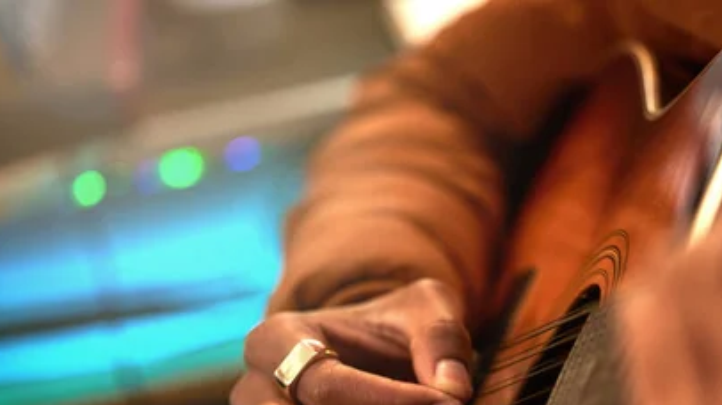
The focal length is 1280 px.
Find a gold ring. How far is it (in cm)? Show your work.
Pixel: (299, 365)
Endpoints: (281, 386), (320, 341)
Span in the image = √((320 - 281)² + (386 - 341)²) = 60 px
Physical span ≈ 2.2 cm
Depth = focal length · physical span / span in the image = 1280 · 2.2 / 60 = 46.9 cm
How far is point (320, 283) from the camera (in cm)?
52.0
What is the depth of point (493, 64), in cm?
61.2
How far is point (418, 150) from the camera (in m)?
0.584
